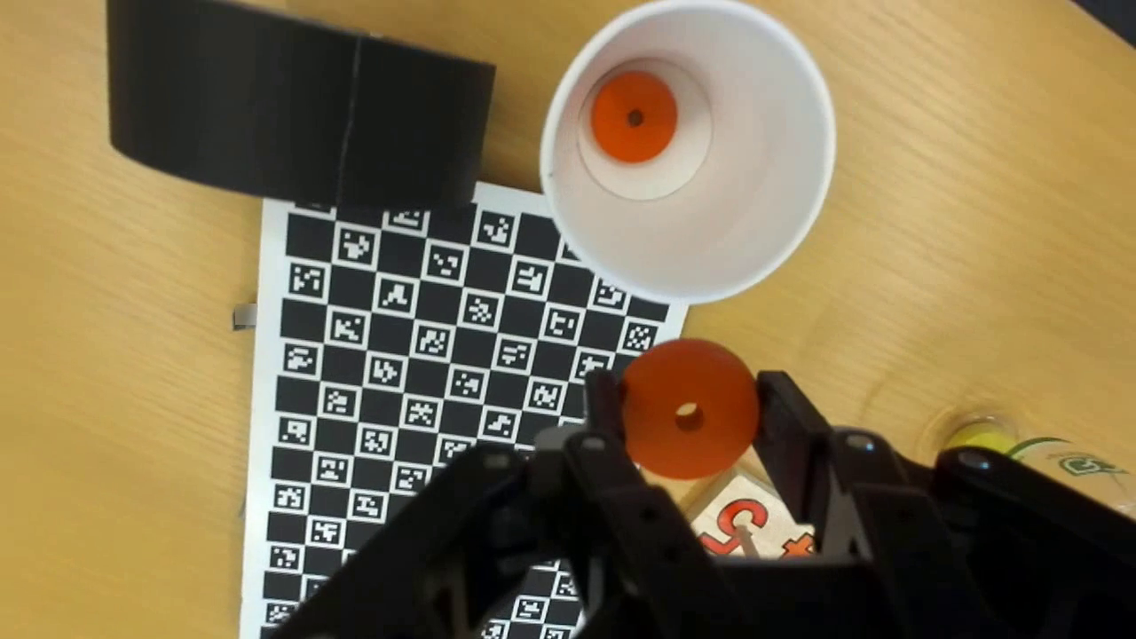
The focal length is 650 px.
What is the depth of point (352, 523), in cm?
34.9
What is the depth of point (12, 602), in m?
0.39
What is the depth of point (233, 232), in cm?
30.9
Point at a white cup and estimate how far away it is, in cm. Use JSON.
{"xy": [754, 223], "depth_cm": 23.1}
